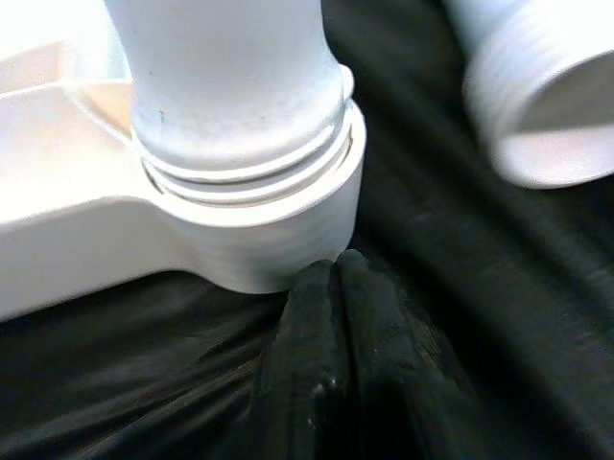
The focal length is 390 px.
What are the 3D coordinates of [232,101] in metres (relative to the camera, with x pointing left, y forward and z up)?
(0.012, 0.063, 0.020)

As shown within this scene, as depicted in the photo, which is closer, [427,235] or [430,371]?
[430,371]

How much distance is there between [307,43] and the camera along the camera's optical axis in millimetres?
62

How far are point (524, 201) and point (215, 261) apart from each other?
84mm

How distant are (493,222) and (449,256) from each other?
0.059ft

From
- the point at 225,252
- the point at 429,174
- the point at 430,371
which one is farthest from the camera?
the point at 429,174

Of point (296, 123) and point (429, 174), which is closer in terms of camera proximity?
point (296, 123)

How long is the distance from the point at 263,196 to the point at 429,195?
0.198 feet

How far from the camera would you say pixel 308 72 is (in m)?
0.065

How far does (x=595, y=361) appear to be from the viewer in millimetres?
85

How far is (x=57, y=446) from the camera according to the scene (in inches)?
3.61

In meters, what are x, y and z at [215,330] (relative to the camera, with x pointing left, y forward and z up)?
(0.024, 0.101, -0.027)

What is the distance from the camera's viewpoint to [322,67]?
6.6 centimetres

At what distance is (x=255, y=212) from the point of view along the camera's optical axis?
7.0cm

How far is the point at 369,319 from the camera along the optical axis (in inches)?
2.50

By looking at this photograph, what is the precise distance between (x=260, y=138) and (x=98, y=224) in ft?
0.138

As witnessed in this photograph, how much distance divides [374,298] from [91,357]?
0.079 meters

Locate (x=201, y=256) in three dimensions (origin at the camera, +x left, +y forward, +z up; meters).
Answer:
(0.025, 0.091, -0.007)

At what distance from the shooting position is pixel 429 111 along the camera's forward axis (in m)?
0.123

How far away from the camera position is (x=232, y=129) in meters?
0.065

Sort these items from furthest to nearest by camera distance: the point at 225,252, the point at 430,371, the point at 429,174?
the point at 429,174 > the point at 225,252 > the point at 430,371

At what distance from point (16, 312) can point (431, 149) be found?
125 millimetres
